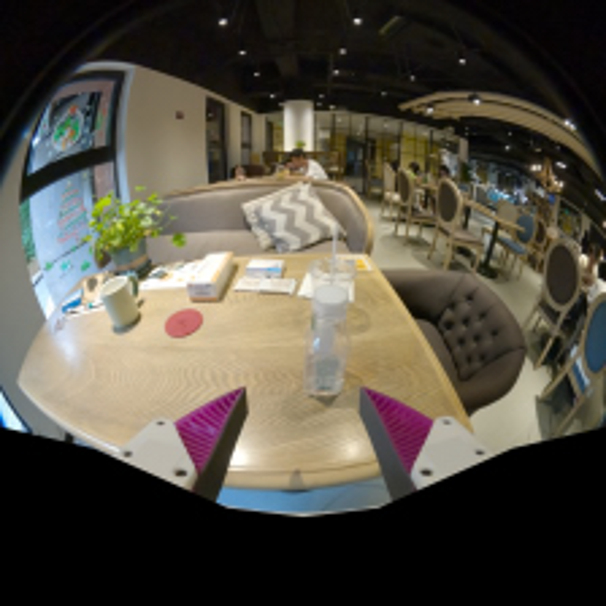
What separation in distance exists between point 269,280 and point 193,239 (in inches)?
43.36

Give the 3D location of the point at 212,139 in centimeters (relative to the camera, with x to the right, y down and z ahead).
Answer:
(-158.1, -283.0, 314.1)

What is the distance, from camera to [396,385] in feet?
1.11

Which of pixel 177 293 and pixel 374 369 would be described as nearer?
pixel 374 369

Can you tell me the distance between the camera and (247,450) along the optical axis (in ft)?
0.83

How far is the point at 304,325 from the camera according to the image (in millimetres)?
456

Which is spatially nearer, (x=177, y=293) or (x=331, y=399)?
(x=331, y=399)

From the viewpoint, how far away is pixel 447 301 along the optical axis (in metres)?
0.79

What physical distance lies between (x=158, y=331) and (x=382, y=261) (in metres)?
2.29

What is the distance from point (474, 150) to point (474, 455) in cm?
723.1

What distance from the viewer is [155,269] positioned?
0.66 meters

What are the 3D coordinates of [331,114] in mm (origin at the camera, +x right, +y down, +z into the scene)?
(714, -4785, 4575)

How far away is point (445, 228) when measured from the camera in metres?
2.03

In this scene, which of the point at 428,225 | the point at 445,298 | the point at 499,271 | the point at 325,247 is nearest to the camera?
the point at 445,298

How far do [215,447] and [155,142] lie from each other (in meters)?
2.68

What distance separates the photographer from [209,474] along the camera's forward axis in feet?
0.23

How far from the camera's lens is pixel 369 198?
204.01 inches

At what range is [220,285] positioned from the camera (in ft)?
1.75

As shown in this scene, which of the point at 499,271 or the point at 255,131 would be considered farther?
the point at 255,131

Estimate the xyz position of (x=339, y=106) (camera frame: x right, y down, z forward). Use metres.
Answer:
(0.873, -4.730, 4.170)

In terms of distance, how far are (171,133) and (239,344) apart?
2.80 meters

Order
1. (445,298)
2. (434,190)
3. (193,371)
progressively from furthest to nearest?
(434,190), (445,298), (193,371)

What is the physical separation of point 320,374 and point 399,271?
683mm
